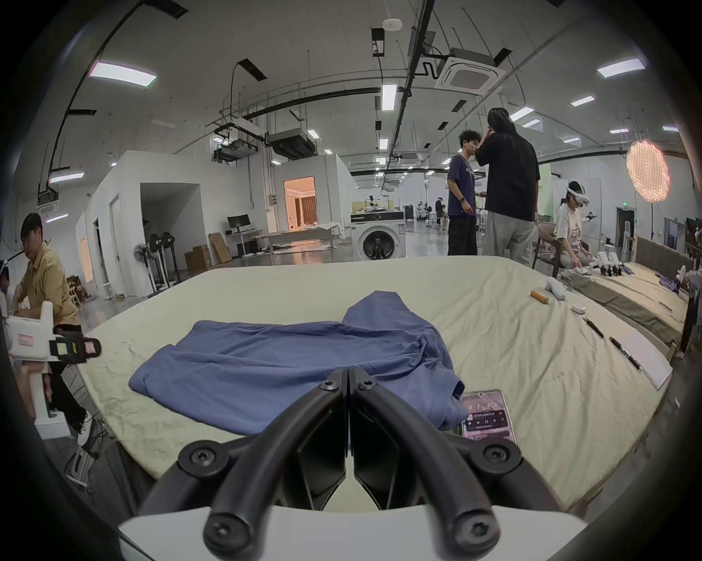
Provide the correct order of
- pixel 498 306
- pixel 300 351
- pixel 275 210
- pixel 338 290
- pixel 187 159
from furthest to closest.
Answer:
pixel 275 210, pixel 187 159, pixel 338 290, pixel 498 306, pixel 300 351

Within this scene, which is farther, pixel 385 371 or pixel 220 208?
pixel 220 208

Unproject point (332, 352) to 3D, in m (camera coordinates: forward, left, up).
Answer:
(0.386, 0.037, -0.139)

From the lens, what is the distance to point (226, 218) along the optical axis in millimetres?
5410

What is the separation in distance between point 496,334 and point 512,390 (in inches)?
6.60

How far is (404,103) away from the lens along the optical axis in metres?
3.696

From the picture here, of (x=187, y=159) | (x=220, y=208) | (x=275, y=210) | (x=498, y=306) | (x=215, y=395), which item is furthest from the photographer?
(x=275, y=210)

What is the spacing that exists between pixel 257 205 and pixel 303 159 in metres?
2.256

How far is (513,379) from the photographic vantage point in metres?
0.249

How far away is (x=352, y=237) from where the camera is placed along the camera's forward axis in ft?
7.342

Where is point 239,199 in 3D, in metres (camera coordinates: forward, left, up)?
(5.951, 3.721, 2.718)

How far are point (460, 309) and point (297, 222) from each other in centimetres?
751.8

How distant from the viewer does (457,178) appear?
178.0 cm

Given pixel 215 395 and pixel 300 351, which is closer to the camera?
pixel 215 395

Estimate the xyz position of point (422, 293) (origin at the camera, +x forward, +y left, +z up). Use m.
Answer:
(0.634, -0.226, -0.038)

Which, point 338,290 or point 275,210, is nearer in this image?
point 338,290

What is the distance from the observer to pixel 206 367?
33.6 centimetres

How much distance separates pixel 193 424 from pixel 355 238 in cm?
216.1

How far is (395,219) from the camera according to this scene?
212.0 cm

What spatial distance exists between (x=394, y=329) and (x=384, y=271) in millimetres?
499

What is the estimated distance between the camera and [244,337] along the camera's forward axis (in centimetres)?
45.5

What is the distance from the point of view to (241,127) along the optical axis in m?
3.590

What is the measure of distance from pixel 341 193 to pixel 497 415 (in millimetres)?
7516
